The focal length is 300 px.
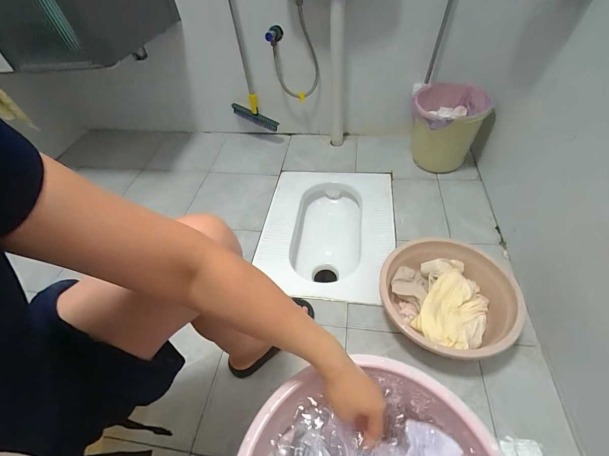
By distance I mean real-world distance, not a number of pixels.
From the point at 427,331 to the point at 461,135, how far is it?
27.63 inches

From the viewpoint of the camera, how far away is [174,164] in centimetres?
141.6

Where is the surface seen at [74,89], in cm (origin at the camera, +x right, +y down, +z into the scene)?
(-105.0, -63.4, 135.1)

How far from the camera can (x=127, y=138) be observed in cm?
147.5

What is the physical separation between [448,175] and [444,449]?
1.03 metres

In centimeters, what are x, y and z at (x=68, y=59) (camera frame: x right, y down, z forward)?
(-65.6, -46.9, 82.4)

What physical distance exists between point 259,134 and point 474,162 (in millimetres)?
914

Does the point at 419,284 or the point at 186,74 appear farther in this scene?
the point at 186,74

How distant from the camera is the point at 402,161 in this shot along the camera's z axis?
1179 mm

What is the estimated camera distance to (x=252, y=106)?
4.212 feet

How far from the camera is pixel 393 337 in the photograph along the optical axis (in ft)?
2.41

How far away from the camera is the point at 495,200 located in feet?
3.69

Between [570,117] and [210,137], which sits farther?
[210,137]

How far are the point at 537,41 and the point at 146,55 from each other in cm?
144.4

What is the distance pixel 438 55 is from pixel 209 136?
104.7 cm

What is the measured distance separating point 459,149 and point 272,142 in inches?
30.90

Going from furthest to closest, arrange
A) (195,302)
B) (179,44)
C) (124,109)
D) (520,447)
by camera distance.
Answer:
(124,109), (179,44), (520,447), (195,302)

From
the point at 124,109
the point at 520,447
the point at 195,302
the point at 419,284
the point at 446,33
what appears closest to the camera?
the point at 195,302

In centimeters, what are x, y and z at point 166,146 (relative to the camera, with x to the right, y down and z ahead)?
(-70.5, -42.0, 151.9)

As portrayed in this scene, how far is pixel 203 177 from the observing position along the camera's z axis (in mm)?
1264

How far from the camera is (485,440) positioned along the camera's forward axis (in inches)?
13.91

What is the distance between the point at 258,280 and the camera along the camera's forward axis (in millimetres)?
326

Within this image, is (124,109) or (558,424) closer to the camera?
(558,424)
